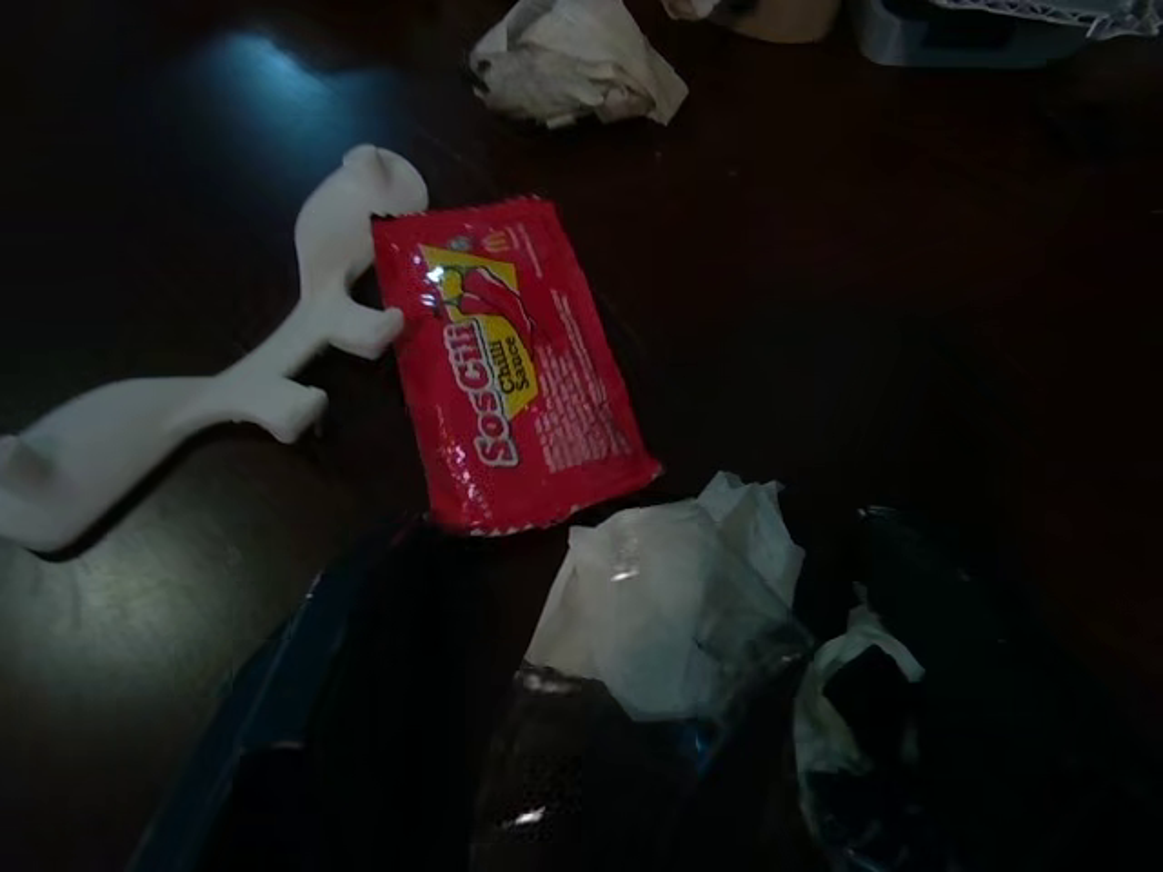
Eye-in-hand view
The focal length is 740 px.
Tell me how wide the red chili sauce sachet seen at 511,366 is. I need it in metres.
About 0.034 m
How far back from the lens is the crumpled white tissue wad seen at 675,598 in metres?
About 0.093 m
Compute the depth of the red chili sauce sachet seen at 511,366 in camera coordinates. I need it in metres.
About 0.115 m
What's the straight distance from the red chili sauce sachet seen at 511,366 over to the crumpled white tissue wad seen at 675,598 in metres?
About 0.045 m
